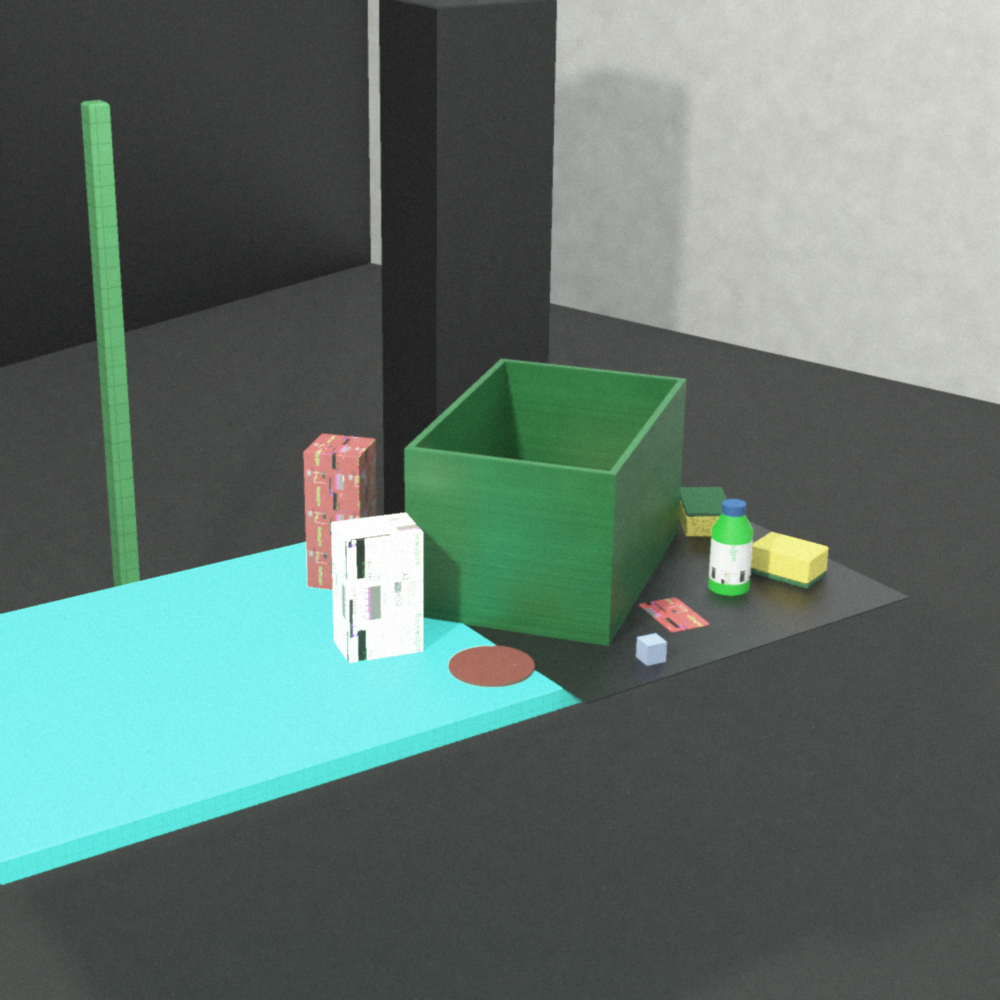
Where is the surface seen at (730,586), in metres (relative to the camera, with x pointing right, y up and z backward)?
(0.293, -0.110, -2.381)

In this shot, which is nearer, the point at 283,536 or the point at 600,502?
the point at 600,502

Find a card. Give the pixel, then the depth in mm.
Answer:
[673, 614], 2328 mm

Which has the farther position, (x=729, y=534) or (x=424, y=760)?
(x=424, y=760)

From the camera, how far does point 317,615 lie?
231.7 cm

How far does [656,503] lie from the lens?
7.917 feet

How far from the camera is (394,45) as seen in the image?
4016 millimetres

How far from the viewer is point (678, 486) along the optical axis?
2.542m

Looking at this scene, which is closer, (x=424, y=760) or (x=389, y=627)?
(x=389, y=627)

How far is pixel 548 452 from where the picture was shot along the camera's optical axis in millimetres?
2591

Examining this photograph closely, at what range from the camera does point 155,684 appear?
214.0 cm

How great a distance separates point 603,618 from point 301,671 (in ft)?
1.194

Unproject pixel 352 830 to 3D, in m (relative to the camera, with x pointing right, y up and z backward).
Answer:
(-0.258, -0.579, -3.277)

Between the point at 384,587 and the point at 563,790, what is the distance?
4.368ft

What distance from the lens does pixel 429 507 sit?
2.254 m

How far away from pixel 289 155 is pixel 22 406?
1562mm

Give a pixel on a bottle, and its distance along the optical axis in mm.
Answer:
(731, 550), 2363 mm

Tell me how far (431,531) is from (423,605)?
0.331 ft

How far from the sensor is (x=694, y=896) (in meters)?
3.101
